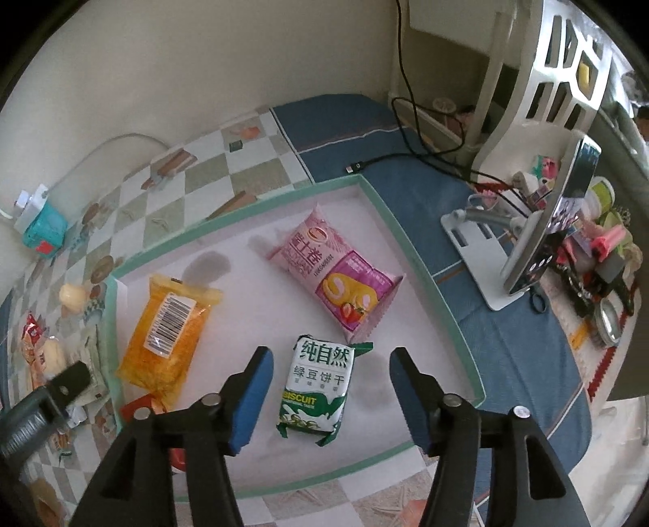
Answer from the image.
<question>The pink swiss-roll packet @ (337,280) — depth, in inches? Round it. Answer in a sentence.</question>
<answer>The pink swiss-roll packet @ (337,280) has a depth from the camera of 7 inches.</answer>
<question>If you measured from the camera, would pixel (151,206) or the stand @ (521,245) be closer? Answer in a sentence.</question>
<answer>Of pixel (151,206) and the stand @ (521,245), the lower depth value goes to the stand @ (521,245).</answer>
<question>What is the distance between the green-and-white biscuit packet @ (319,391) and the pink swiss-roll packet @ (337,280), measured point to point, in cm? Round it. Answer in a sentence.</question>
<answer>The distance separating the green-and-white biscuit packet @ (319,391) and the pink swiss-roll packet @ (337,280) is roughly 8 centimeters.</answer>
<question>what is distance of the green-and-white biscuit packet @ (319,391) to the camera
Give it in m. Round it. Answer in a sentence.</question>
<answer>Relative to the camera, the green-and-white biscuit packet @ (319,391) sits at a depth of 0.15 meters.</answer>
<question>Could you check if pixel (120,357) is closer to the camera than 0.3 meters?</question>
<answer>yes</answer>
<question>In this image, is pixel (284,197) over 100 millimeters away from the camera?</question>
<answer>yes</answer>
